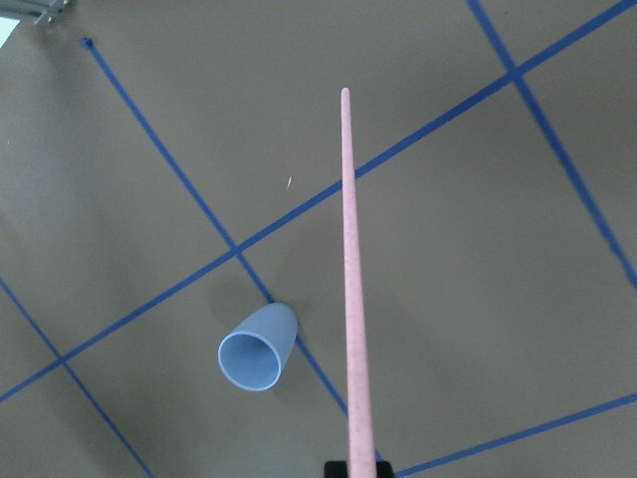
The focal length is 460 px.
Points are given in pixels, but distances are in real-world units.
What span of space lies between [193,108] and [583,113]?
17.11 inches

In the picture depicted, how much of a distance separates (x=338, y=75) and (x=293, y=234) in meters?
0.199

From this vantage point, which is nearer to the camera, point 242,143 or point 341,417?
point 242,143

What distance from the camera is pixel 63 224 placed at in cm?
67.6

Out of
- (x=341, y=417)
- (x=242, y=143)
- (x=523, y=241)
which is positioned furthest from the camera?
(x=341, y=417)

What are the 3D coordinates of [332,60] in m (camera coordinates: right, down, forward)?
(0.015, -0.196, 0.508)

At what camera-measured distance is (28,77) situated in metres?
0.616

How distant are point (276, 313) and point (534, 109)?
14.69 inches

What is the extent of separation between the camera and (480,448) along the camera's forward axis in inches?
23.90

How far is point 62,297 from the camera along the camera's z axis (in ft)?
2.365

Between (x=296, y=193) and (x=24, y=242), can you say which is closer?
(x=296, y=193)

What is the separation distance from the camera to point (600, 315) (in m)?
0.516

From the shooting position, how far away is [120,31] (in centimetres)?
56.2

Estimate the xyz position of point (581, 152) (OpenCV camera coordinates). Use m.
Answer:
(0.269, -0.087, 0.472)

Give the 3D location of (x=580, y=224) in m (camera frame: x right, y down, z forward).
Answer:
(0.280, -0.014, 0.493)

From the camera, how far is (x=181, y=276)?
649 millimetres

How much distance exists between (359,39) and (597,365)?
18.09 inches

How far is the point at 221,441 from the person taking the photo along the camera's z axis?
72.6 cm

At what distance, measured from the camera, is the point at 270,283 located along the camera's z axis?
0.615 metres

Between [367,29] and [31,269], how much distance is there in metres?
0.616

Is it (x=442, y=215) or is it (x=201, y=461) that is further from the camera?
(x=201, y=461)

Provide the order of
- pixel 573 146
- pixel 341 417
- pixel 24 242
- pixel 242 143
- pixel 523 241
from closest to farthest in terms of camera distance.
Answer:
pixel 573 146 → pixel 523 241 → pixel 242 143 → pixel 341 417 → pixel 24 242

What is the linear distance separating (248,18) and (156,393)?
22.35 inches
